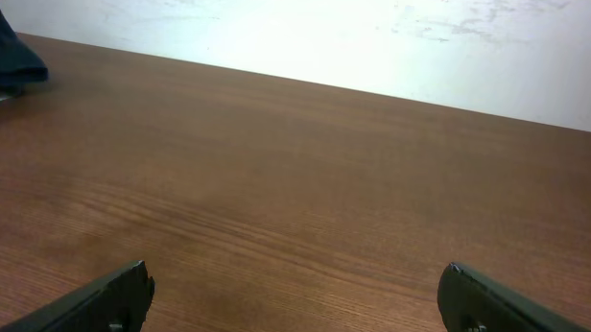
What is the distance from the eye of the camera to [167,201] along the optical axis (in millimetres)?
335

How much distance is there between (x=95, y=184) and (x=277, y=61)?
15.65 inches

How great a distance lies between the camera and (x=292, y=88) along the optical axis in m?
0.59

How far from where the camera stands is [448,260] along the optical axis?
0.993 ft

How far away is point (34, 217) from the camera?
12.00 inches

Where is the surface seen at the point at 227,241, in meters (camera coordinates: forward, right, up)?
(0.301, -0.065, -0.073)

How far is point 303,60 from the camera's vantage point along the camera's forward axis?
600 millimetres

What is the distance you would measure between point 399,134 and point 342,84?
0.18 m

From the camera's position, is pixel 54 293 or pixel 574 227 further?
pixel 574 227

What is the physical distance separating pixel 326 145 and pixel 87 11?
60.0 cm

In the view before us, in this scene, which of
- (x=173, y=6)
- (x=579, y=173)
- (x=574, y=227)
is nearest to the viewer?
(x=574, y=227)

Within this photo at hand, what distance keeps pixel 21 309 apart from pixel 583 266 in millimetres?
503

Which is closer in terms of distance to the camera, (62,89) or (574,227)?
(574,227)

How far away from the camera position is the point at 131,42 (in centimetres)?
66.2

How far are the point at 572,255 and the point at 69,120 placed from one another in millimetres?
648

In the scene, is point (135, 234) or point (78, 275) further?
point (135, 234)

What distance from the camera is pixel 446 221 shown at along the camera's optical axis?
34.6cm

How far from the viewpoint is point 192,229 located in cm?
30.8

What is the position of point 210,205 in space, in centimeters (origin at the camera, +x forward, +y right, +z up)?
(33.6, -9.2, -4.3)

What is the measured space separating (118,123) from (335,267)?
1.221 feet

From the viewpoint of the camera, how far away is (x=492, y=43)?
512mm

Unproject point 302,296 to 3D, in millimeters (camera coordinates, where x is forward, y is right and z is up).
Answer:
(262, 6, -109)

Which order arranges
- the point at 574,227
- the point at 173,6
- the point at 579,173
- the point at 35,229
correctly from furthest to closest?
1. the point at 173,6
2. the point at 579,173
3. the point at 574,227
4. the point at 35,229
